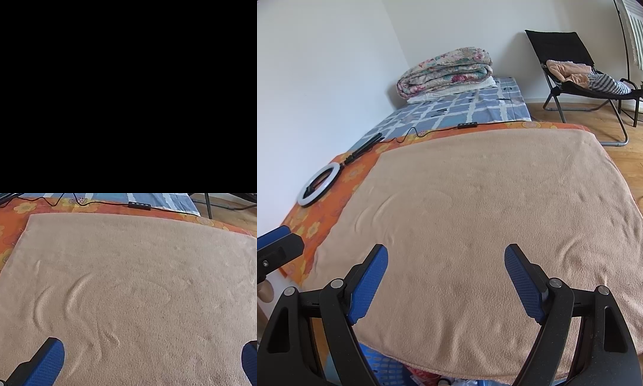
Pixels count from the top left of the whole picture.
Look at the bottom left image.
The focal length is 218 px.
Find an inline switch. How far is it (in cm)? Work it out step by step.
Pixel: (138, 205)
Endpoints: (127, 204), (150, 207)
Size in the image = √((150 - 127)² + (207 - 204)²) = 23 px
Actual size ≈ 6.9 cm
Distance from the camera = focal length × actual size / size in the image = 218 × 6.9 / 23 = 65.4 cm
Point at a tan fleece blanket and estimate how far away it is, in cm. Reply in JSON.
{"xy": [143, 311], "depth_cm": 33.2}
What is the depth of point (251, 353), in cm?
9.8
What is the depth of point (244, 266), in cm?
49.6
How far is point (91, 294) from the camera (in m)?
0.333
